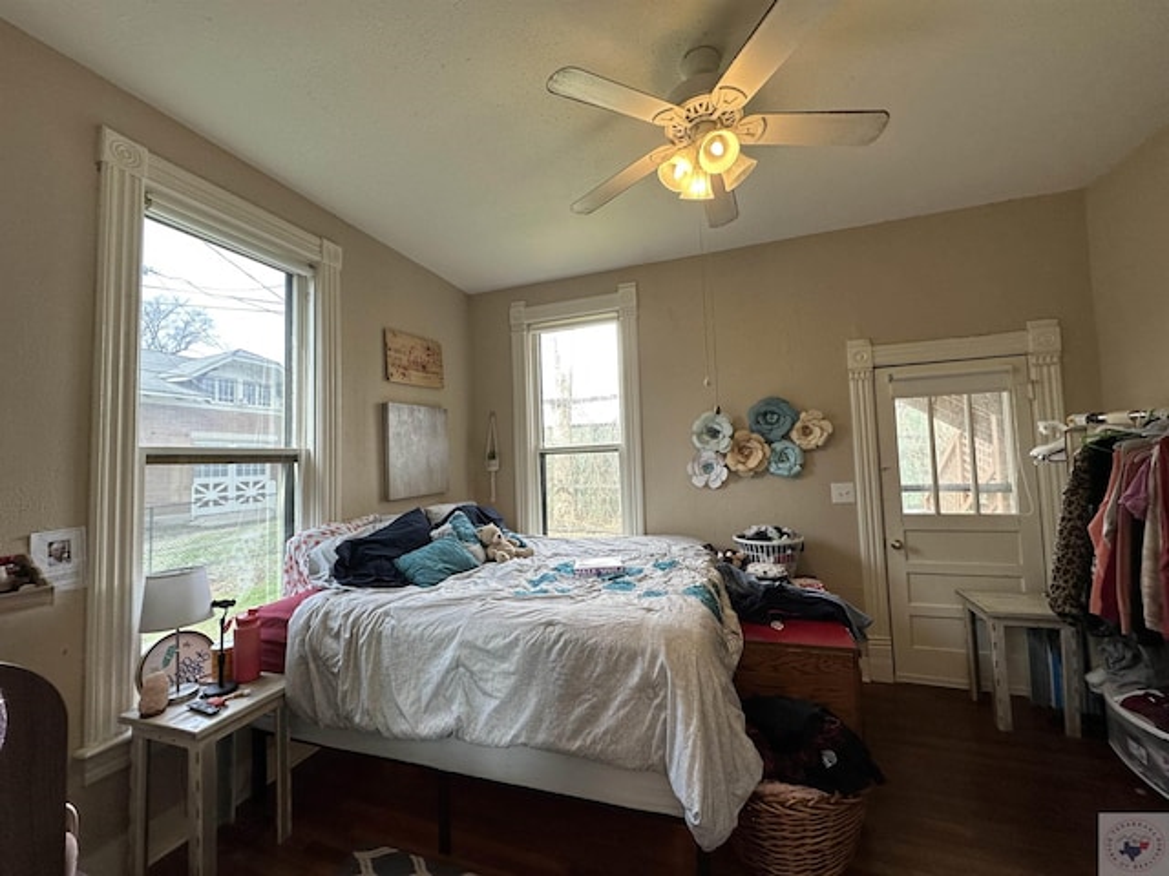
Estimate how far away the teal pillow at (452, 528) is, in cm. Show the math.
Endpoints: (431, 532), (477, 532)
True span ~ 25.2 cm
Span in the image = 477 - 431 = 46 px
Focal length ~ 490 px
Distance = focal length * true span / span in the image = 490 * 25.2 / 46 = 268.4 cm
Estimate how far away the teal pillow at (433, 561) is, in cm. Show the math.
Endpoints: (400, 574), (470, 545)
True span ~ 35.7 cm
Span in the image = sqrt((470 - 400)**2 + (574 - 545)**2) = 76 px
Distance = focal length * true span / span in the image = 490 * 35.7 / 76 = 230.2 cm
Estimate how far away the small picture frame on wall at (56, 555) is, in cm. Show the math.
Endpoints: (61, 528), (60, 590)
True span ~ 20.5 cm
Span in the image = sqrt((61 - 60)**2 + (590 - 528)**2) = 62 px
Distance = focal length * true span / span in the image = 490 * 20.5 / 62 = 162.0 cm
